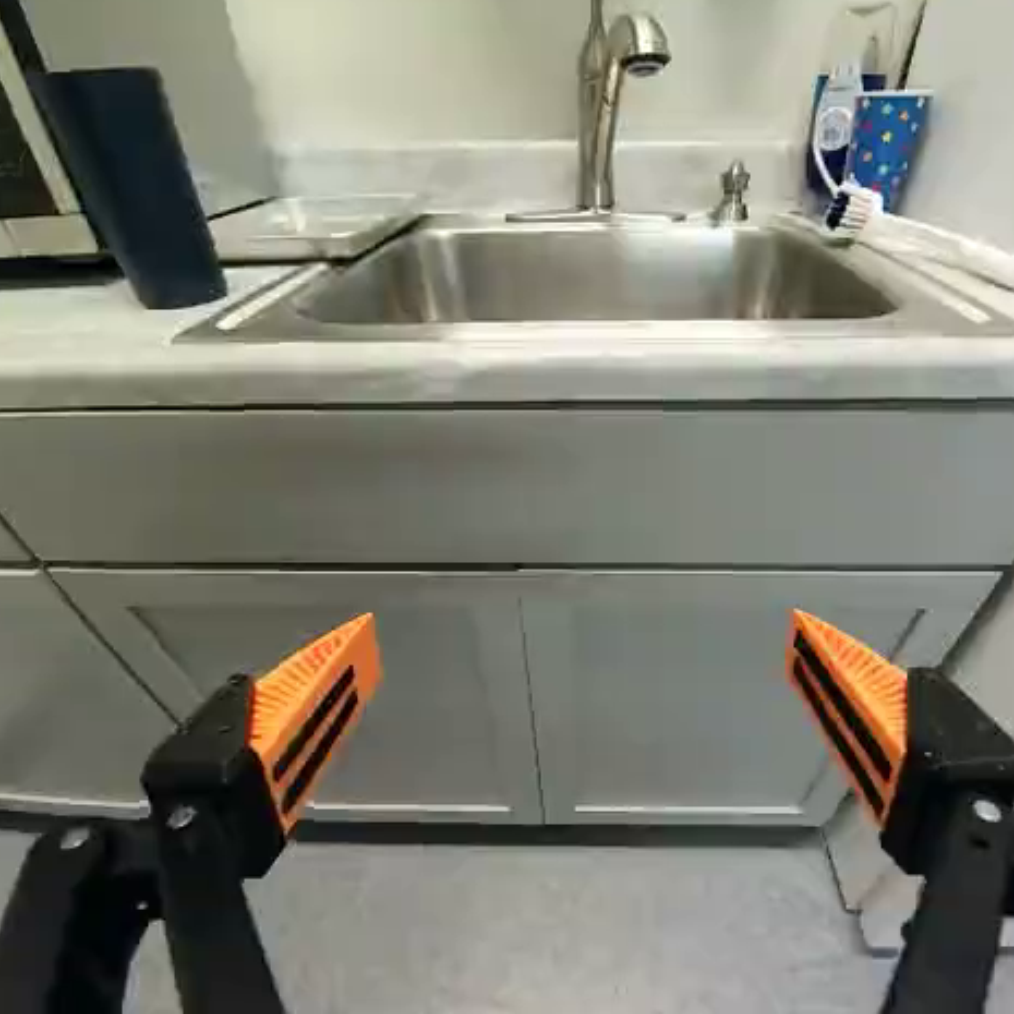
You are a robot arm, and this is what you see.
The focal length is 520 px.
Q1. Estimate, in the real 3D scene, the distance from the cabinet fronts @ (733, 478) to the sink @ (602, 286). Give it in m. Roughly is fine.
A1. About 0.48 meters, straight-line.

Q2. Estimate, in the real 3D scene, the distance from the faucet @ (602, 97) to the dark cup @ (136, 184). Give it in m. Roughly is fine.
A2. About 0.51 meters, straight-line.

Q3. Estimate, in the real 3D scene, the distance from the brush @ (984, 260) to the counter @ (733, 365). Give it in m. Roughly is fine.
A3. About 0.31 meters, straight-line.

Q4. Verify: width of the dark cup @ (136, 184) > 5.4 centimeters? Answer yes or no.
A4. Yes

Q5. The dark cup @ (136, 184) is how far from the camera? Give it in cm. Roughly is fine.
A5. The dark cup @ (136, 184) sits about 40 centimeters away.

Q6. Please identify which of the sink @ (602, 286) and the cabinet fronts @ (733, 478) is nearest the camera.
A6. The cabinet fronts, I think.

